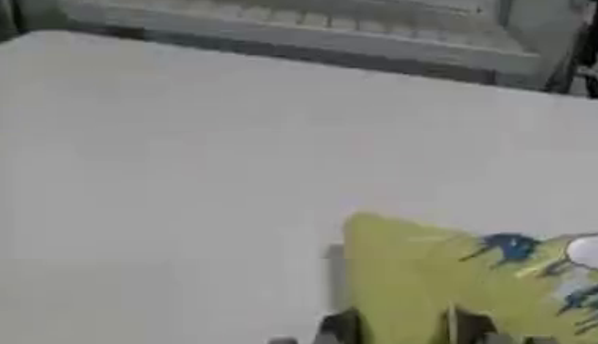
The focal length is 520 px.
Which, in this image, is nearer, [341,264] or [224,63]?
[341,264]

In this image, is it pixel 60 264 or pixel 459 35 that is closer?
pixel 60 264

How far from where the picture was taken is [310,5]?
120.0cm

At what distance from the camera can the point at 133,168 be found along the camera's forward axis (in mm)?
348

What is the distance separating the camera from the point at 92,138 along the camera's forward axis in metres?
0.383

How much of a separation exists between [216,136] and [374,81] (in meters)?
0.209

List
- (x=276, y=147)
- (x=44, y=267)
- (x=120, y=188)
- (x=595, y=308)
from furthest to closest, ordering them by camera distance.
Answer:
(x=276, y=147) → (x=120, y=188) → (x=44, y=267) → (x=595, y=308)

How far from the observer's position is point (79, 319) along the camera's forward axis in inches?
9.01

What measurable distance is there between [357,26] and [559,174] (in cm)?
76.3

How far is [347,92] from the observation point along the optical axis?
508mm

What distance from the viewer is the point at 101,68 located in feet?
1.666

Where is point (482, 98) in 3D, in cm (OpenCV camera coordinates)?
(19.0, -7.6, 52.2)

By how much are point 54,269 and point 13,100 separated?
0.222 meters

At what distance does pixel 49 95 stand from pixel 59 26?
0.682 metres

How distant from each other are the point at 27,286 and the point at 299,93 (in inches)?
11.84

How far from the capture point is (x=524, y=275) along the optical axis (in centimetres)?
24.5

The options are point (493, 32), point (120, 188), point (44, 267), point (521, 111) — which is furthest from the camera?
point (493, 32)

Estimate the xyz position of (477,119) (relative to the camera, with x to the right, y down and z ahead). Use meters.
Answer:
(0.167, -0.050, 0.472)

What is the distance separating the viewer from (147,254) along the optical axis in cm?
27.0

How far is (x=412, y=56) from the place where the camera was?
0.999 m

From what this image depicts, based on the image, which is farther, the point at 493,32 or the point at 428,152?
the point at 493,32

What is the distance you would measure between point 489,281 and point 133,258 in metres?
0.176

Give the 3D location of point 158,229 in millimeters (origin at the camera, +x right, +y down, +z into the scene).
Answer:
(-73, 31, 290)
